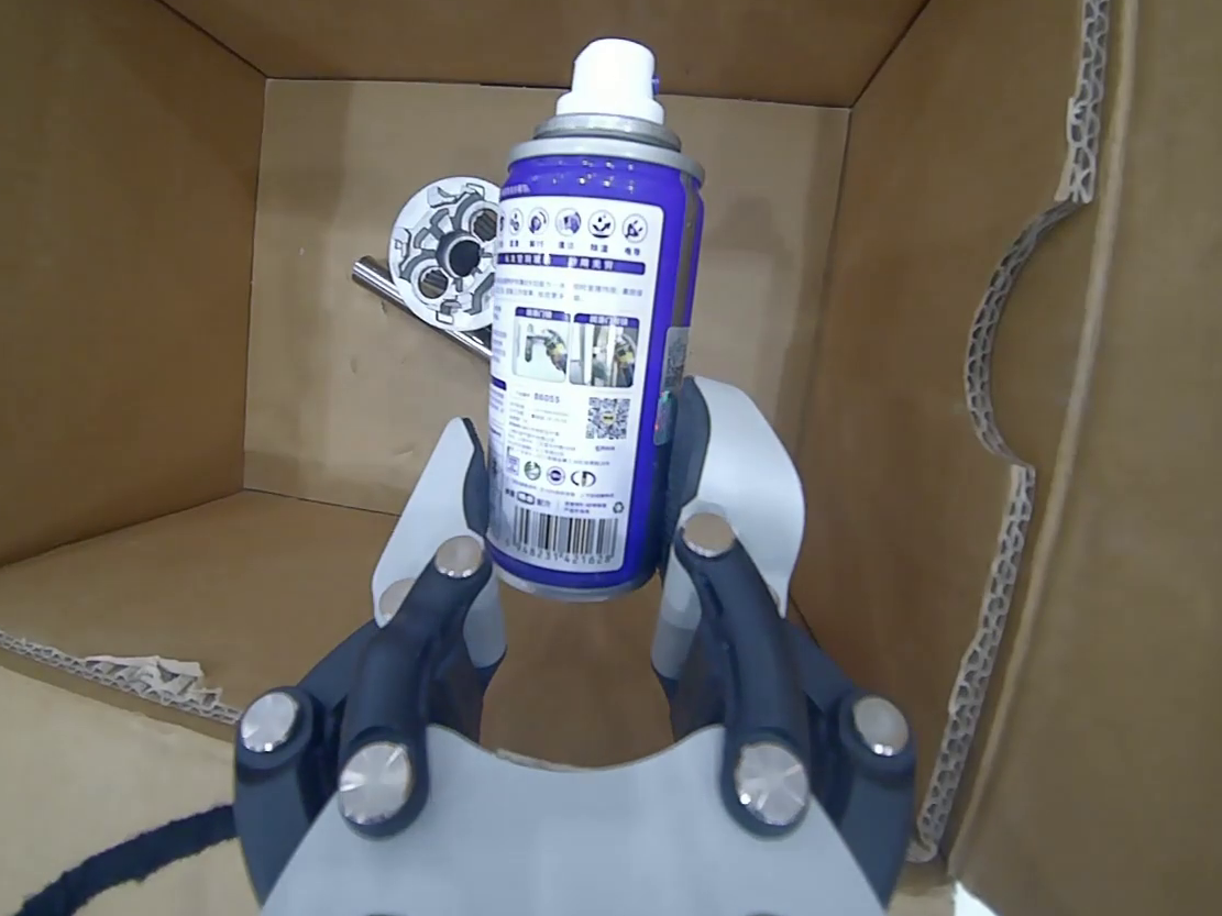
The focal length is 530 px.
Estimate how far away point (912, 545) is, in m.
0.136
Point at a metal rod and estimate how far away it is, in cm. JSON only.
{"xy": [374, 275], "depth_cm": 25.1}
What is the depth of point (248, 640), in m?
0.172
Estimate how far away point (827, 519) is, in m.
0.199
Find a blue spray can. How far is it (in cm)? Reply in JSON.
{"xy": [585, 367], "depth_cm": 9.8}
